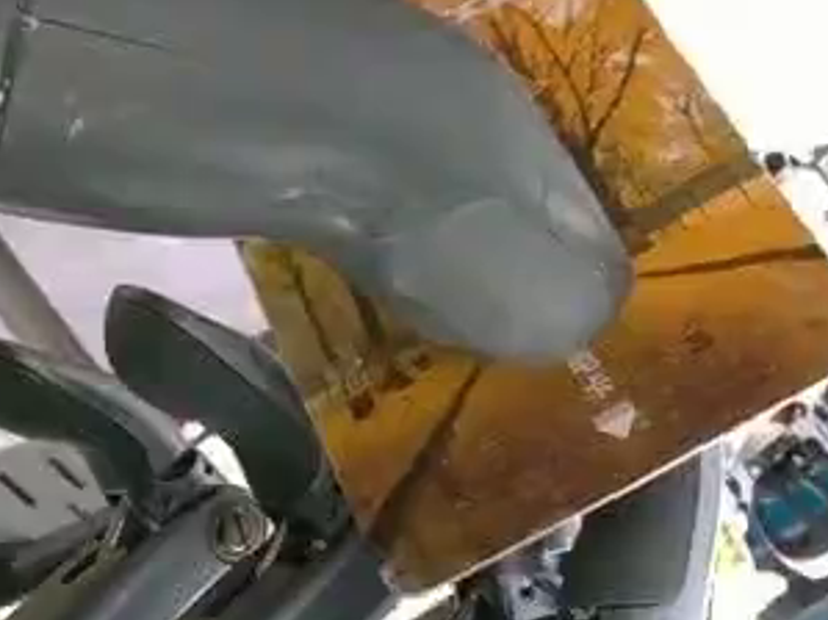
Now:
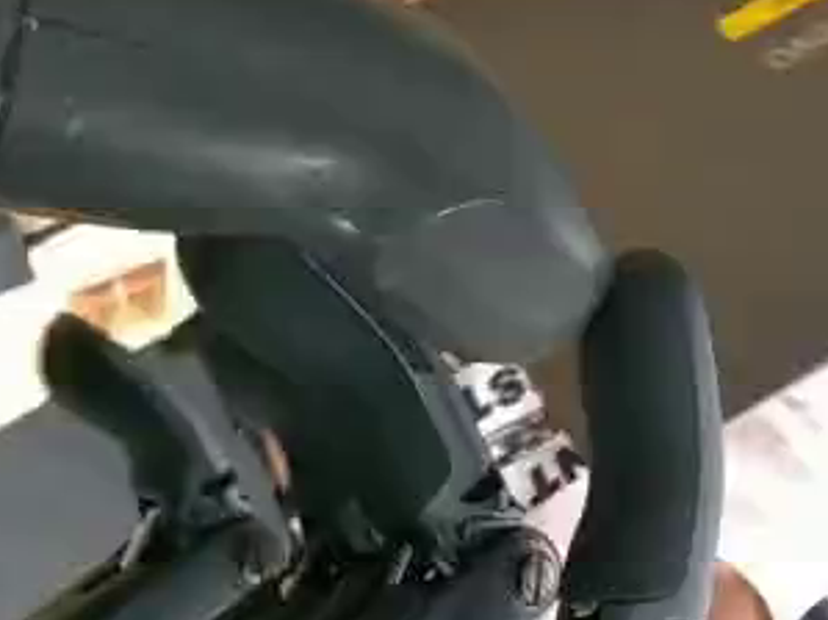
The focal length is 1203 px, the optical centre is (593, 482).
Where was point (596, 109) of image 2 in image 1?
out of view
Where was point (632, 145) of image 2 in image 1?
out of view
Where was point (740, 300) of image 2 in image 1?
out of view
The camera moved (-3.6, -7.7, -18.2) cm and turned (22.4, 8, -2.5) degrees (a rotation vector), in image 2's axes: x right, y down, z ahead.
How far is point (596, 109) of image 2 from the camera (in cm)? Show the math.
Same point in image 1: out of view, so can't triangulate
Depth by eye ≈ 47.2 cm
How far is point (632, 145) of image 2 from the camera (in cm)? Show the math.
Same point in image 1: out of view, so can't triangulate
Depth by eye ≈ 46.3 cm
